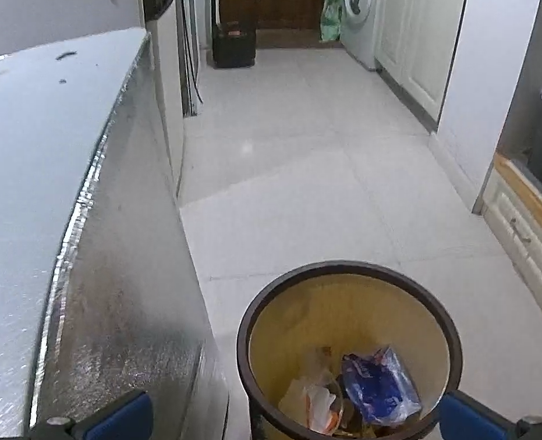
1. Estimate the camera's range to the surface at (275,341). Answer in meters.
approximately 0.549 m
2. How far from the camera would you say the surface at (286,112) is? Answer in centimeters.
approximately 202.6 cm
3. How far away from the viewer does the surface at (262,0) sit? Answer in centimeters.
approximately 289.5 cm
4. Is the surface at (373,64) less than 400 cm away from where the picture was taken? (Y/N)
Y
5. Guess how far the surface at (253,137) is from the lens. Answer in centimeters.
approximately 183.7 cm
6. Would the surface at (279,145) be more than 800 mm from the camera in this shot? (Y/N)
Y
